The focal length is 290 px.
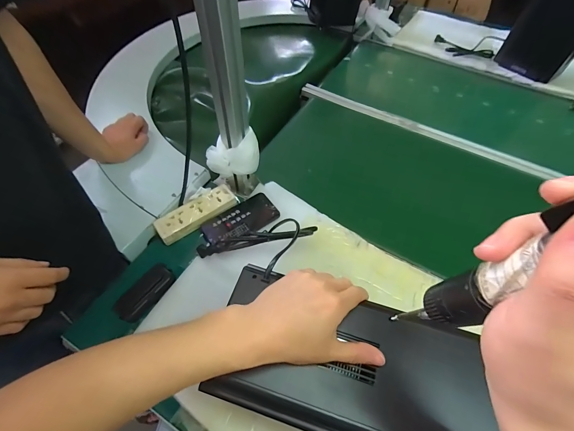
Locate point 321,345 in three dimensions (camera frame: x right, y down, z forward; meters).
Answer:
(0.033, 0.125, 0.277)

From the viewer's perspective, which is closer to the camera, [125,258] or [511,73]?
[125,258]

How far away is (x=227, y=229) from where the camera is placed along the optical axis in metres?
0.590

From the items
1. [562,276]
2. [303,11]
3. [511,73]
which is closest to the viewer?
[562,276]

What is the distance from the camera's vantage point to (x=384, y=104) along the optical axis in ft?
3.479

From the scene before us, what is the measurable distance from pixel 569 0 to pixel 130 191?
1310mm

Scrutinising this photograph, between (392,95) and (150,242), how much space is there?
92.8 centimetres

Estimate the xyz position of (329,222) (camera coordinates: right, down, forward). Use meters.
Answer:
(0.092, 0.015, 0.624)

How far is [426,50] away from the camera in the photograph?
1.068 meters

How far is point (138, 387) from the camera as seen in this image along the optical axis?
0.834 ft

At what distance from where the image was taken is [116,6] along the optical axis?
1264 mm

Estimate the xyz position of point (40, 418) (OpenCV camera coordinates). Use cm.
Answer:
(-19.8, 16.3, 23.3)

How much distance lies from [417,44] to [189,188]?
100.8 cm

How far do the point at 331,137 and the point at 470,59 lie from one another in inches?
25.64

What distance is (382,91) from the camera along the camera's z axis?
1.035m

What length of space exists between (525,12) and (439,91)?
335 millimetres

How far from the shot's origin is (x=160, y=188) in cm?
68.4

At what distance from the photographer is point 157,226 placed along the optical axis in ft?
1.901

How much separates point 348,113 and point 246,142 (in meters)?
0.422

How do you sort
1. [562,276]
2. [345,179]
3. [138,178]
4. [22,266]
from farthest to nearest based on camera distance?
[345,179] > [138,178] > [22,266] > [562,276]

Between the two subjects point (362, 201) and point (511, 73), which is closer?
point (362, 201)

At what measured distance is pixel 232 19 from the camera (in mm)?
377

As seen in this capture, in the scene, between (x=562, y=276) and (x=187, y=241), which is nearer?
(x=562, y=276)
